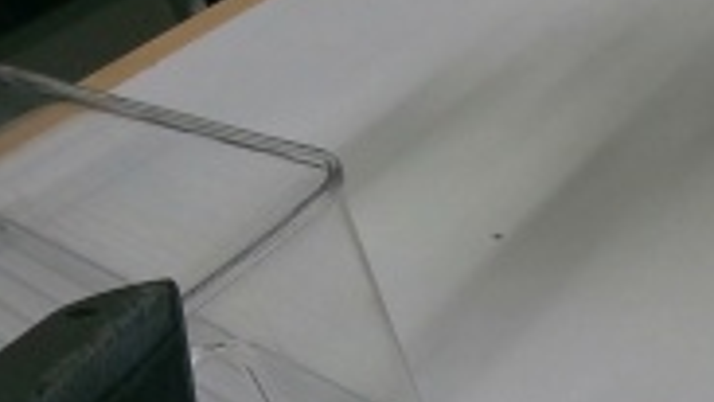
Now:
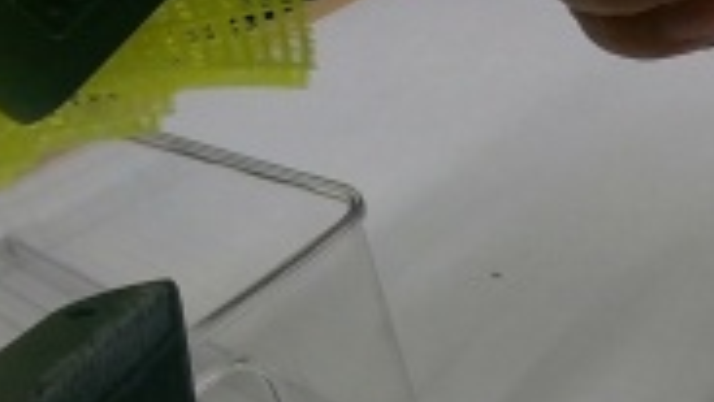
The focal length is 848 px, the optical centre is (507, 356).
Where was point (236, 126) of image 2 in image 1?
[228, 91]
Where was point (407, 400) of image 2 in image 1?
[404, 375]
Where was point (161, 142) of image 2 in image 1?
[134, 111]
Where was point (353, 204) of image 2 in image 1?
[330, 171]
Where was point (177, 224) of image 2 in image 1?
[160, 196]
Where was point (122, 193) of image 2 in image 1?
[103, 165]
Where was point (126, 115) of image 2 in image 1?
moved
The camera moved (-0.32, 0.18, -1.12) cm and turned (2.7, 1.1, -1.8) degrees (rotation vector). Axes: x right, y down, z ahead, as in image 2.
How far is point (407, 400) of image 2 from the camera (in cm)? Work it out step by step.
Same point in image 1: (404, 375)
Lens distortion: small
With the camera's turn undone = (404, 375) rotated by (-2.7, -1.1, 1.8) degrees = (386, 412)
Parallax in x = 386 - 407 = -21 px
Pixels from centre = 386 - 507 = -121 px
Depth = (focal length × move right - pixels from centre × move ahead) / parallax = (848 × (-0.32) - (-121) × (-1.12)) / (-21) = (-271.36 - 135.52) / (-21) = -406.88 / (-21) = 19.4 cm
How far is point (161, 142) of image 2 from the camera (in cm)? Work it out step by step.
Same point in image 1: (134, 111)
Lens distortion: small
With the camera's turn undone = (134, 111) rotated by (-2.7, -1.1, 1.8) degrees = (127, 140)
Parallax in x = 127 - 161 = -34 px
Pixels from centre = 127 - 507 = -380 px
Depth = (focal length × move right - pixels from centre × move ahead) / parallax = (848 × (-0.32) - (-380) × (-1.12)) / (-34) = (-271.36 - 425.6) / (-34) = -696.96 / (-34) = 20.5 cm
